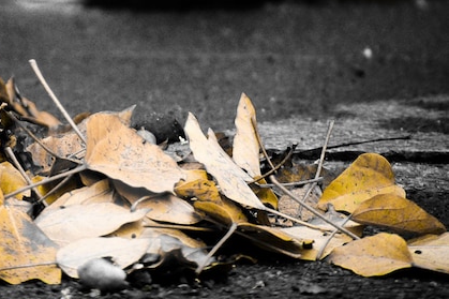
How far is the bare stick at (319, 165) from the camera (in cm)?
240.2
